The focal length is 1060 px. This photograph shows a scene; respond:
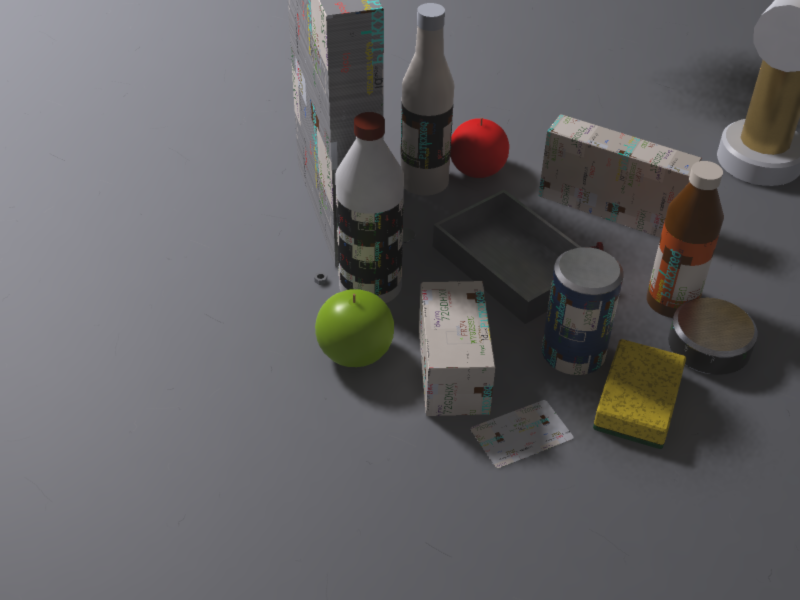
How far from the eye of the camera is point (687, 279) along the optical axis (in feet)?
3.600

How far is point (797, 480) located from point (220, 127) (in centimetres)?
82.0

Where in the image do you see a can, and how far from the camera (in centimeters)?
(712, 335), 107.0 centimeters

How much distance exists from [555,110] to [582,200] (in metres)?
0.213

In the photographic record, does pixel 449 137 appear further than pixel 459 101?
No

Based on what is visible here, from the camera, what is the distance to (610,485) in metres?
0.978

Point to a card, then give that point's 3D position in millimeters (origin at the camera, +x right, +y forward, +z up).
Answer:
(521, 433), at (117, 1019, -129)

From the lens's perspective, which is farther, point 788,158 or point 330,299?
point 788,158

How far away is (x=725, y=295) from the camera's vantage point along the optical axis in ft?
3.819

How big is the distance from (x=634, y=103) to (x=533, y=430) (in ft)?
1.964

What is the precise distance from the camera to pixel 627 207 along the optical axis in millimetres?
1228

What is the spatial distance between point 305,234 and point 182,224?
14.5cm

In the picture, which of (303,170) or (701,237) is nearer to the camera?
(701,237)

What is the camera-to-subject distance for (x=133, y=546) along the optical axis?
0.923m

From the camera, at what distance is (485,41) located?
1.544m

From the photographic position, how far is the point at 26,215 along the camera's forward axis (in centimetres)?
124.4

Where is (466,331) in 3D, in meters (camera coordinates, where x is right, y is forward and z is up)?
(0.064, 1.021, -0.030)

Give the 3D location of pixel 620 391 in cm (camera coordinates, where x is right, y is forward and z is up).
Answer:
(21.3, 102.3, -8.8)

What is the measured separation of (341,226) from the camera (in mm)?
1086
